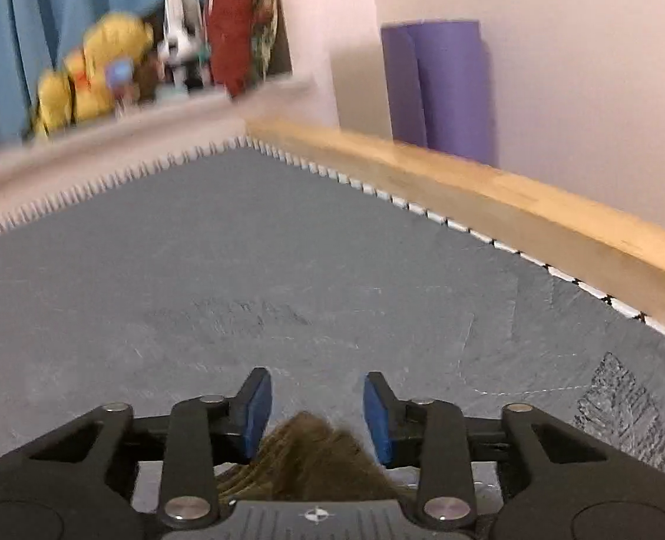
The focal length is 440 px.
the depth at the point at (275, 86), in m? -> 0.93
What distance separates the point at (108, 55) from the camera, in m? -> 0.87
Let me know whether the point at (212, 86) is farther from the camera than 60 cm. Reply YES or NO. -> YES
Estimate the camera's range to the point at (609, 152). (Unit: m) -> 0.60
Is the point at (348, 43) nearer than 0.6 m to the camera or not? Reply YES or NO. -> NO
